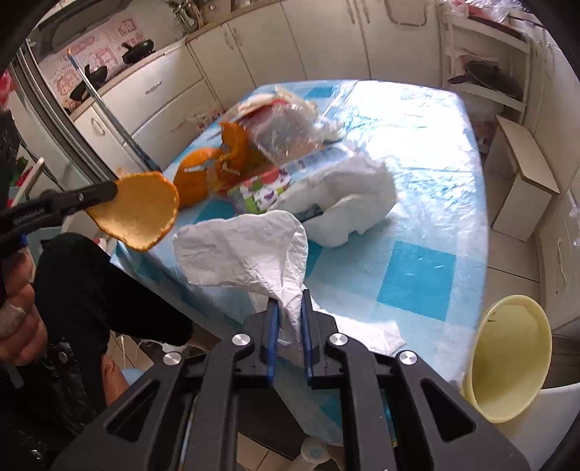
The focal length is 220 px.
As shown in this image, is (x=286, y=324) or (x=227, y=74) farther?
(x=227, y=74)

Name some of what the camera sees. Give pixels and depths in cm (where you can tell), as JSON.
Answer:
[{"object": "yellow bowl", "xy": [508, 355]}, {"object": "white tissue", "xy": [247, 250], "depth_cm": 12.4}]

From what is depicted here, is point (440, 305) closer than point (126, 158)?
Yes

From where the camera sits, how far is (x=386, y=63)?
729 millimetres

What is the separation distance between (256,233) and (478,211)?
0.706 feet

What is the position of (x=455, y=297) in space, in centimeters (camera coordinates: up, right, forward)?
(-4.3, 12.9, 13.5)

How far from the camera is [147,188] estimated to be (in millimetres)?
166

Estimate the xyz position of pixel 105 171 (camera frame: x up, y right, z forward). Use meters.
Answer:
(0.208, -0.541, 0.462)

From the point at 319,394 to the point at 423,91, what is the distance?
51.8cm

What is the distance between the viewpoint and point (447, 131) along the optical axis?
23.8cm

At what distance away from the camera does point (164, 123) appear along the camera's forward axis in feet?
3.545

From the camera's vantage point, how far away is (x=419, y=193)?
0.199 meters

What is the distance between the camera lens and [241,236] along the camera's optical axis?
125 mm

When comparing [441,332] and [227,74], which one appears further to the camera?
[227,74]

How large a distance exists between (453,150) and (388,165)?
0.105 meters

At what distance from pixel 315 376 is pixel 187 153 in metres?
0.462

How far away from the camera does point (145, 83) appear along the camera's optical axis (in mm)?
849

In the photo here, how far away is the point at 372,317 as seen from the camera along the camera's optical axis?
15.2cm
